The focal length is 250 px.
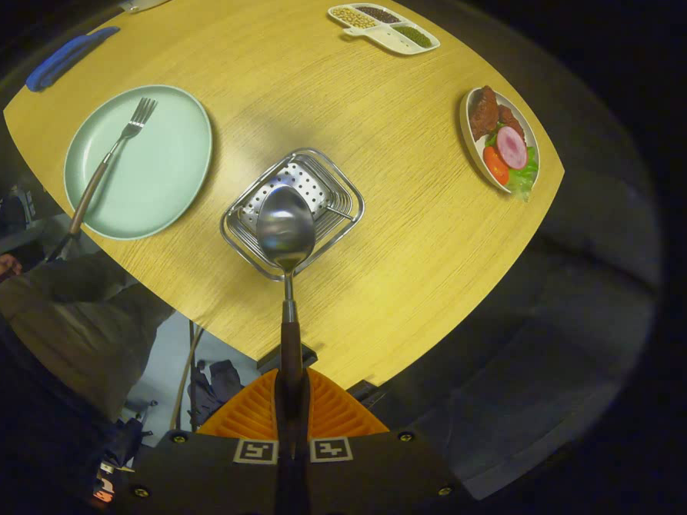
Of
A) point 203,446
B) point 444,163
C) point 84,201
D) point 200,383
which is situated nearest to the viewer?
point 203,446

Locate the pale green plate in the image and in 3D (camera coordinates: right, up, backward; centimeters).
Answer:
(158, 186), at (-19.9, 9.7, -21.5)

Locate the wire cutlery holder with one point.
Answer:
(306, 183)

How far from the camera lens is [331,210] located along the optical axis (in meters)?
0.270

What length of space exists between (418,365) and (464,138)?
1.366ft

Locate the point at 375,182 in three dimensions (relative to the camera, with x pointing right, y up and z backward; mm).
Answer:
(40, 99, -280)

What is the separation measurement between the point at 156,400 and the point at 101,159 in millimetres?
1630

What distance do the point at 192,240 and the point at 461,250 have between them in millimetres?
354

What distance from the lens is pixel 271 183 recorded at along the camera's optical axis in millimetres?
243

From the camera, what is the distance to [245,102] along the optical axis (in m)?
0.217

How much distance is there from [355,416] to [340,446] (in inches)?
1.10

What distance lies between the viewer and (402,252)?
0.315 meters

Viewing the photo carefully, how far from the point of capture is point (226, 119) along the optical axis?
21.9cm

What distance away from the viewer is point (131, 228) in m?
0.212

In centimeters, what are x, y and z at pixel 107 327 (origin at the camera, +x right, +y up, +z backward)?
(-40.3, -13.7, -27.7)

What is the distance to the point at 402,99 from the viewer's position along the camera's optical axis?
25.6cm

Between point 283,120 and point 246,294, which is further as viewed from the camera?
point 246,294

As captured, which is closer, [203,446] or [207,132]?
[203,446]

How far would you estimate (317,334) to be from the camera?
1.068 feet
